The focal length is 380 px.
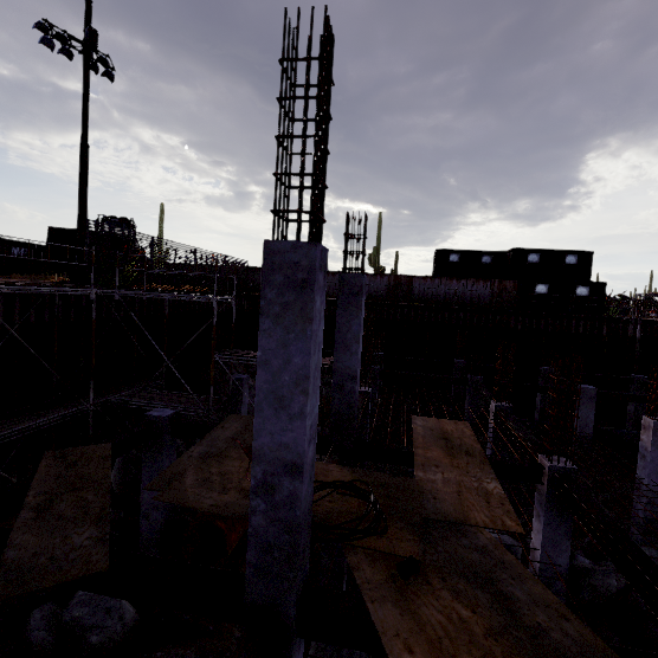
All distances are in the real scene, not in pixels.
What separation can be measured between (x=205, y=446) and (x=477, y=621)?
6257 millimetres

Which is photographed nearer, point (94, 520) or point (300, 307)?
point (300, 307)

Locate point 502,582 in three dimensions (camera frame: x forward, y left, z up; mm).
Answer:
(4969, -2253, -3281)

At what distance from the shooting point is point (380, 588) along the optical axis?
4.78 m

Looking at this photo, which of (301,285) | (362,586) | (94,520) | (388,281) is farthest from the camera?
(388,281)

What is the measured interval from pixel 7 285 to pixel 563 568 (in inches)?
610

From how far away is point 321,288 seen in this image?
4.36 m

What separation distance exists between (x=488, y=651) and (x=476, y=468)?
15.1ft

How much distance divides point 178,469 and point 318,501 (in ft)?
9.71

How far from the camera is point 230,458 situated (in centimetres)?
802

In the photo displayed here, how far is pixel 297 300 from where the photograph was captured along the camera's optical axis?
4.09m

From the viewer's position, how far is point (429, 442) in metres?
9.68

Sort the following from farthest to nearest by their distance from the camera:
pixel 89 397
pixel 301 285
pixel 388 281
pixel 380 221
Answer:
pixel 380 221, pixel 388 281, pixel 89 397, pixel 301 285

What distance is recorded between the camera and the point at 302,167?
404 cm

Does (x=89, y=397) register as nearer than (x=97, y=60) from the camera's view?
Yes

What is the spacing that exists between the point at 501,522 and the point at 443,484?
1338mm

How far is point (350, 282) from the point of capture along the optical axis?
8963 mm

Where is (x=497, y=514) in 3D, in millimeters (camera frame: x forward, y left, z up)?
(6531, -2898, -3164)

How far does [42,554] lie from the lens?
509 centimetres

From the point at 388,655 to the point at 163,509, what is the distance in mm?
8477

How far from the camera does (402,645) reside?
158 inches

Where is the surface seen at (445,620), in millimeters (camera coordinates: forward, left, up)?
(4352, -1320, -3279)

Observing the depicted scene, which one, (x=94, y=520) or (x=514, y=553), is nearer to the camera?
(x=94, y=520)
